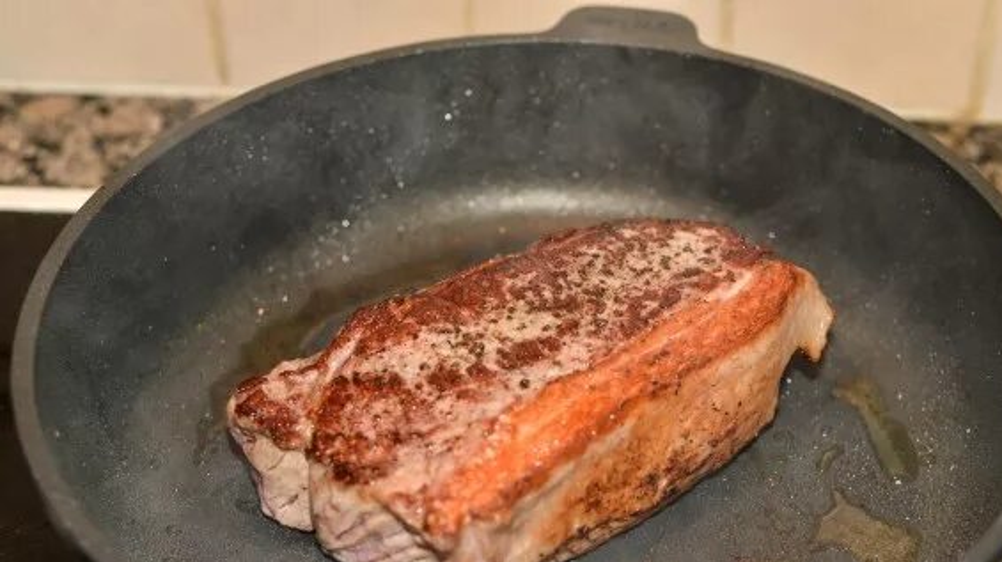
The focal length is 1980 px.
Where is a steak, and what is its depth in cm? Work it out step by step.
Location: (527, 401)
Opposite edges: (261, 502), (820, 295)
Apparent size = sqrt((820 - 261)**2 + (502 - 295)**2) = 596 px
Physical size ~ 17.4 cm
Depth = focal length * physical size / apparent size = 1980 * 17.4 / 596 = 57.8 cm
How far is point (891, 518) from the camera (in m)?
0.600
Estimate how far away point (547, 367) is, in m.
0.581
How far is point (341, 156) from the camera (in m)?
0.691
